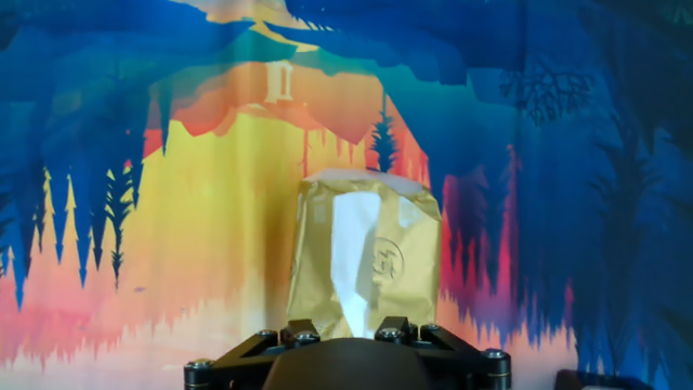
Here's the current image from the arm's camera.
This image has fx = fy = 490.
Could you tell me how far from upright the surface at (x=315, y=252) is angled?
Approx. 46 degrees

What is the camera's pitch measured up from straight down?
Approx. 4 degrees

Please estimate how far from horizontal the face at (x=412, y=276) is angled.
Approx. 16 degrees

